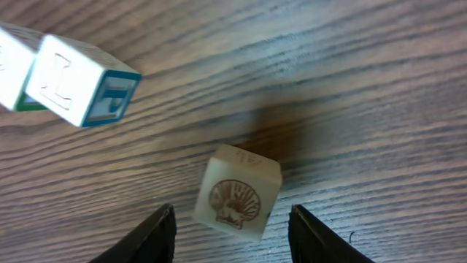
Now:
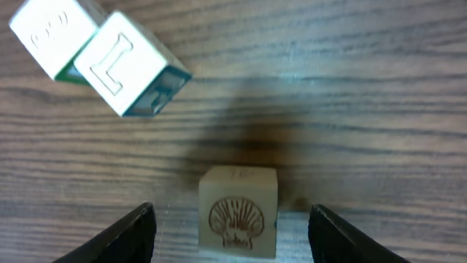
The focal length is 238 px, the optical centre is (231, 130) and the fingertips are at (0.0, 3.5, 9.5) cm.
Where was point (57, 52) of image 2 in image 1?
[7, 86]
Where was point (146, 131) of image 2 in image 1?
[116, 137]
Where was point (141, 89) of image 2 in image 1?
[89, 98]
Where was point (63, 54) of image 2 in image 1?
[14, 86]
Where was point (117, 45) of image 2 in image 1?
[57, 65]
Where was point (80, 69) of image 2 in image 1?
[32, 95]
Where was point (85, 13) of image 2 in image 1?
[20, 44]
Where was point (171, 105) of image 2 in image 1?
[131, 106]
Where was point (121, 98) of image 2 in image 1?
[74, 112]
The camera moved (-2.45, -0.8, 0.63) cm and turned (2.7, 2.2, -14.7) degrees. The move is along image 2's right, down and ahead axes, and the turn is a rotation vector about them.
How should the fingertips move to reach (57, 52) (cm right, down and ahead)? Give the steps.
Same point in image 1: (7, 86)
Lens distortion: small
Corrected for the turn = (7, 86) rotated by (-2.7, -2.2, 14.7) degrees = (10, 38)
Disparity in x = 10 - 57 = -47 px
Pixels from centre = 10 - 231 = -221 px
Depth = (focal length × move right - pixels from centre × move ahead) / disparity = (238 × (-2.45) - (-221) × 0.63) / (-47) = (-583.1 - (-139.23)) / (-47) = -443.87 / (-47) = 9.4 cm
Right of the camera = (x - centre x) × depth / focal length = (57 - 231) × 9.4 / 238 = -6.9 cm
Down from the camera = (y - centre y) × depth / focal length = (52 - 130) × 9.4 / 238 = -3.1 cm
From the fingertips = (right, down, depth) - fingertips = (-6.9, -3.1, 9.4) - (0.0, 3.5, 9.5) = (-6.9, -6.6, -0.1) cm
If I closed now, would that point be between the fingertips? no
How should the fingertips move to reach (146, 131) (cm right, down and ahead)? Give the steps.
Same point in image 1: (116, 137)
Lens distortion: small
Corrected for the turn = (116, 137) rotated by (-2.7, -2.2, 14.7) degrees = (105, 117)
Disparity in x = 105 - 146 = -41 px
Pixels from centre = 105 - 231 = -126 px
Depth = (focal length × move right - pixels from centre × move ahead) / disparity = (238 × (-2.45) - (-126) × 0.63) / (-41) = (-583.1 - (-79.38)) / (-41) = -503.72 / (-41) = 12.3 cm
Right of the camera = (x - centre x) × depth / focal length = (146 - 231) × 12.3 / 238 = -4.4 cm
Down from the camera = (y - centre y) × depth / focal length = (131 - 130) × 12.3 / 238 = 0.1 cm
From the fingertips = (right, down, depth) - fingertips = (-4.4, 0.1, 12.3) - (0.0, 3.5, 9.5) = (-4.4, -3.4, 2.8) cm
If I closed now, would that point be between the fingertips? no
